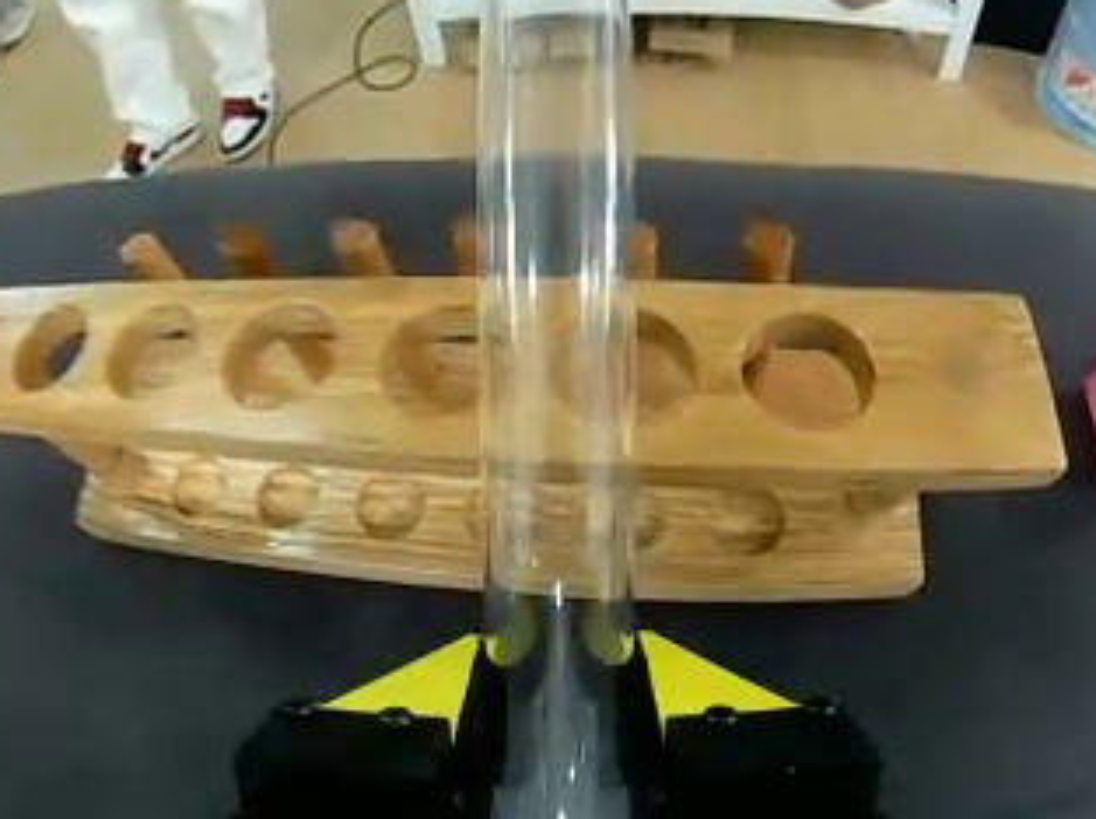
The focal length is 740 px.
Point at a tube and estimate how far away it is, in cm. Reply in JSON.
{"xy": [562, 33], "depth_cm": 9.4}
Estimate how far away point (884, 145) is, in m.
1.315
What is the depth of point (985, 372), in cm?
11.1
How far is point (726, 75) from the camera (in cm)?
143.1
